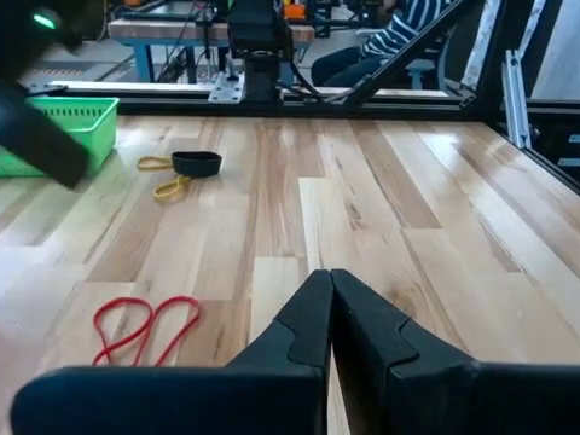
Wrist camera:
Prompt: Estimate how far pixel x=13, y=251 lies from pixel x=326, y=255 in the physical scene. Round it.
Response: The actual distance between pixel x=326, y=255 and pixel x=13, y=251 is close to 0.26 m.

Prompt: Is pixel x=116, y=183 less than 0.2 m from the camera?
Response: No.

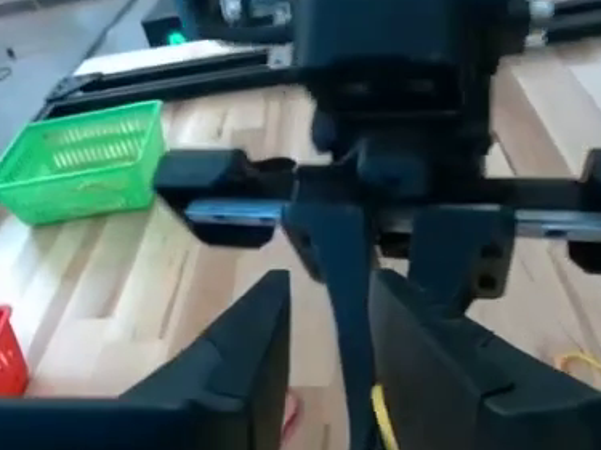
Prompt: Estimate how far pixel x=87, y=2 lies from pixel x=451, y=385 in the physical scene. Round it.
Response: The actual distance between pixel x=451, y=385 and pixel x=87, y=2 is close to 4.92 m.

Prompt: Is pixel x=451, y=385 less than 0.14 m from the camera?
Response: Yes.

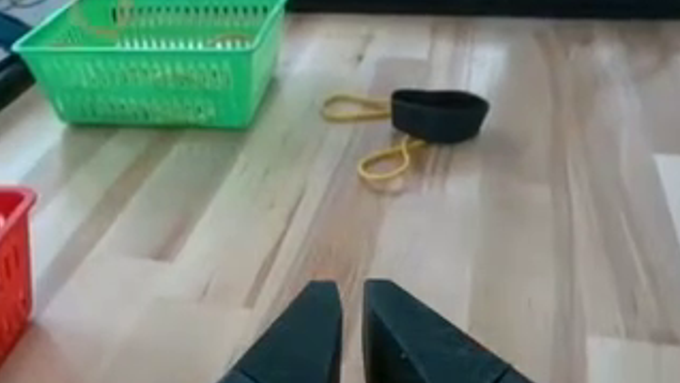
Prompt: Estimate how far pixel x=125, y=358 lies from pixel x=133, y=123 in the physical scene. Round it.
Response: The actual distance between pixel x=133, y=123 and pixel x=125, y=358 is close to 0.20 m.

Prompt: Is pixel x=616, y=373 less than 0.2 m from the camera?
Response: No.

